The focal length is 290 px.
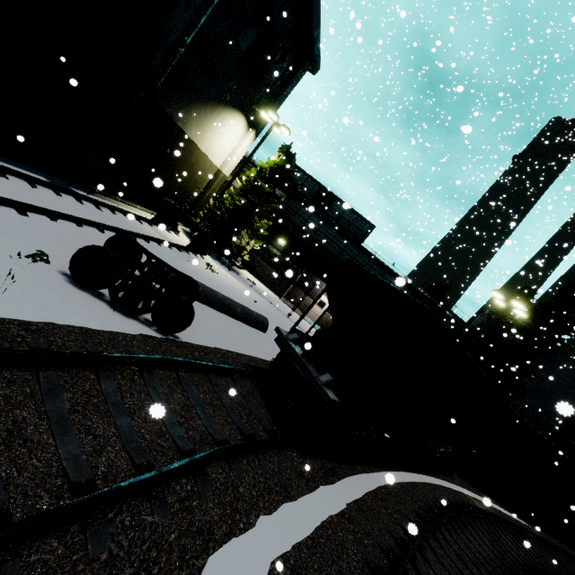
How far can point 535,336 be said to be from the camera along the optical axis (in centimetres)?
2669

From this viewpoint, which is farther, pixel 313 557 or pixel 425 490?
pixel 425 490

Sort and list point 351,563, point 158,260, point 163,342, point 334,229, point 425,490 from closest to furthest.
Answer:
point 351,563 → point 163,342 → point 158,260 → point 425,490 → point 334,229

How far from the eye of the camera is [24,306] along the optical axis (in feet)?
15.9

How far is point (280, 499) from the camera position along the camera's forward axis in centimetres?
511

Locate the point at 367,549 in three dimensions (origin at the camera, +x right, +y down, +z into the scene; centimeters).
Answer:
(149, 492, 540)

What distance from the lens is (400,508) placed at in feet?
25.3

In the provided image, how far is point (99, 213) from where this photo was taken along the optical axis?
11.0 m

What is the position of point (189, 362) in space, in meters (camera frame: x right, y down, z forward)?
(-2.10, 1.60, 6.13)

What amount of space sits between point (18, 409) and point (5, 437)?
1.29 feet

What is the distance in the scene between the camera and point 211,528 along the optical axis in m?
3.79

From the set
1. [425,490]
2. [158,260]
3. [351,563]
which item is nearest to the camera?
[351,563]

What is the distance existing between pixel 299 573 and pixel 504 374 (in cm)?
3146

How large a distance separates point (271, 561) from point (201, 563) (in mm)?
1168

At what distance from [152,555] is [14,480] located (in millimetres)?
1591

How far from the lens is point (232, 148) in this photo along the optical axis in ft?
69.5

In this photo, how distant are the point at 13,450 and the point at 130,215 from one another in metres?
4.86

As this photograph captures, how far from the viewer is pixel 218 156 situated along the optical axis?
20484mm

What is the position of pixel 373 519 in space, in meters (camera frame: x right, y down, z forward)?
(1.92, 5.19, 6.42)

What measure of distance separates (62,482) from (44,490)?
167 millimetres

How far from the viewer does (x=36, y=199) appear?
8.27 meters

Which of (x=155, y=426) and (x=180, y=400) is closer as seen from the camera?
(x=155, y=426)

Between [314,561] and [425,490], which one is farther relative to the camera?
[425,490]
